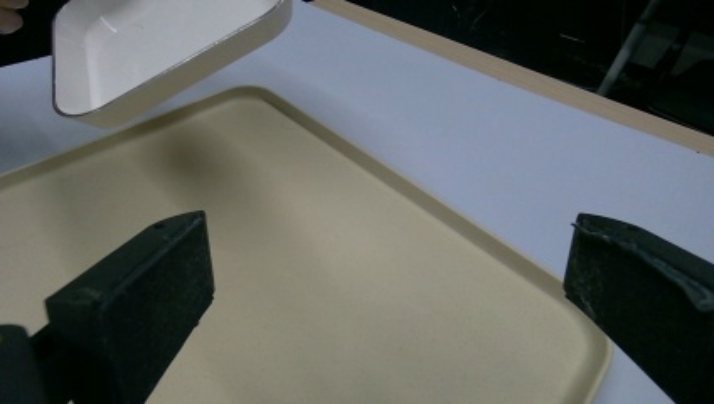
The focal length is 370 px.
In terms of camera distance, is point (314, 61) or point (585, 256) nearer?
point (585, 256)

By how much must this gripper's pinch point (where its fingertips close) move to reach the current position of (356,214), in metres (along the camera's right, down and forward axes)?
(-0.009, 0.003, 0.159)

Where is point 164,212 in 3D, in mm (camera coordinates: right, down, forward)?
(-141, 8, 267)

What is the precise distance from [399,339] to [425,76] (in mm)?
319

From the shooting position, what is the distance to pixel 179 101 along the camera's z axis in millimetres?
375

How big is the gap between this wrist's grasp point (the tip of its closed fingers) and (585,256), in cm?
5.3

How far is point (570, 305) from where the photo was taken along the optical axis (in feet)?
0.729

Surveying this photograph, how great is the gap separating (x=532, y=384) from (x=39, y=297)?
11.29 inches

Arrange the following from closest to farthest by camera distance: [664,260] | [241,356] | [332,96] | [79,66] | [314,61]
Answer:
[664,260] → [241,356] → [79,66] → [332,96] → [314,61]

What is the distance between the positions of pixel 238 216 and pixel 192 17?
5.91 inches

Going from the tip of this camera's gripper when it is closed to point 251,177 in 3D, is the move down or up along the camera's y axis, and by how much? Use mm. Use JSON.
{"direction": "up", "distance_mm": 26}

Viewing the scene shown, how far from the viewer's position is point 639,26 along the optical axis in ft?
4.200

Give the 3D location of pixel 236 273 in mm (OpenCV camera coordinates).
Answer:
(-76, 46, 233)

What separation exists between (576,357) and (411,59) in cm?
37.1

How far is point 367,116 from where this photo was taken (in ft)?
1.198

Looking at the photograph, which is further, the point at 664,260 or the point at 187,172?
the point at 187,172

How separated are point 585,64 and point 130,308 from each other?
205.0 centimetres

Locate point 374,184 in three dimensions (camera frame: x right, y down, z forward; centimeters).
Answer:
(1.5, -1.4, 29.4)

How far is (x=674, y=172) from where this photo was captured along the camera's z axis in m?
0.320

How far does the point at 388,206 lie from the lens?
0.278m

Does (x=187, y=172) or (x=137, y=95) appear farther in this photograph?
(x=187, y=172)

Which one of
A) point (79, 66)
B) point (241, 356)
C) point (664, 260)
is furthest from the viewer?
point (79, 66)

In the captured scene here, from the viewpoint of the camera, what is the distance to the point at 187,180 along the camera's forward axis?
0.956 ft

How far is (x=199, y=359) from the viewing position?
0.196m

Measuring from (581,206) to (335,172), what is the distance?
0.649 ft

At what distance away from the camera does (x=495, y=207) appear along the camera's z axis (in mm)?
283

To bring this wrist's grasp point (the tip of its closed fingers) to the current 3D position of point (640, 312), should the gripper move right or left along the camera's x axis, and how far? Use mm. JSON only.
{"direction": "right", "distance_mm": 46}
